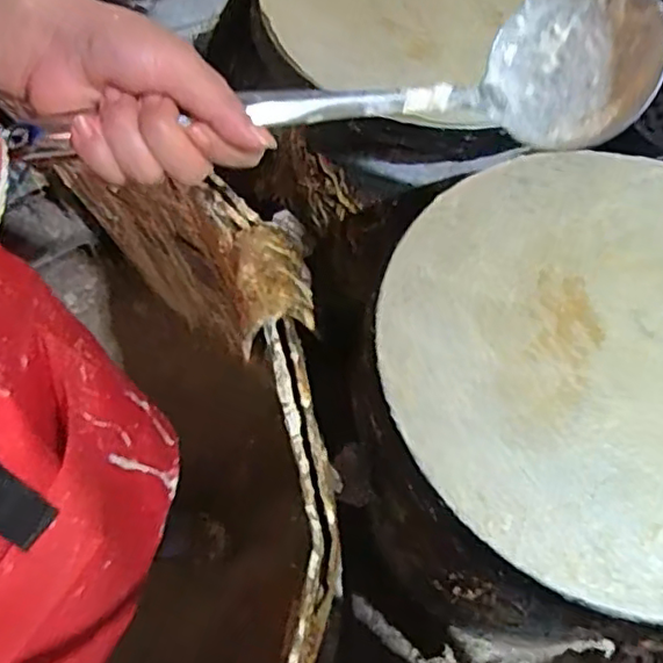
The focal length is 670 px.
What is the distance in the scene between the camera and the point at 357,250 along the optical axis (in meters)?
0.833

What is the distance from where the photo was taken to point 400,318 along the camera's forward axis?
1.689ft

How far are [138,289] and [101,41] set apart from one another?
3.920 ft

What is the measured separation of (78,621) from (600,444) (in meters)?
0.491

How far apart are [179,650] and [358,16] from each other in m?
1.095

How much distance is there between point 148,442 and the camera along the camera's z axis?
774 mm

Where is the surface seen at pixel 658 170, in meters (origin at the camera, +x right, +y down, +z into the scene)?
(0.296, -0.147, 0.588)

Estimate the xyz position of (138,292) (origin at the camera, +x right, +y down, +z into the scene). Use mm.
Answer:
(-407, -89, 1450)

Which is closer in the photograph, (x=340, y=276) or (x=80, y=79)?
(x=80, y=79)

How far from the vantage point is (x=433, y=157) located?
2.209ft

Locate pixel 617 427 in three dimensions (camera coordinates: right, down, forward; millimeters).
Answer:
(200, 66, 468)

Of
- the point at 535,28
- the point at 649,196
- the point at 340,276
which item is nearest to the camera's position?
the point at 535,28

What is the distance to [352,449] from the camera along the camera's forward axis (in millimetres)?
785

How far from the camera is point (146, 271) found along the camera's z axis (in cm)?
134.6

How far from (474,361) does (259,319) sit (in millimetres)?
212

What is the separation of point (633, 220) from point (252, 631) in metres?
1.037

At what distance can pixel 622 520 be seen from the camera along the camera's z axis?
1.471 feet

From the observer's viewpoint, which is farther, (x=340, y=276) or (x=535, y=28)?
(x=340, y=276)

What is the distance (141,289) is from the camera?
56.81 inches

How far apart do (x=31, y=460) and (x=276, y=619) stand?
94.8cm

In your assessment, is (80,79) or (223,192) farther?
(223,192)

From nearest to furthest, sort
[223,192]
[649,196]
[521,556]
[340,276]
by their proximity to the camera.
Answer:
[521,556] < [649,196] < [223,192] < [340,276]

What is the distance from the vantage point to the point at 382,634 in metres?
1.226
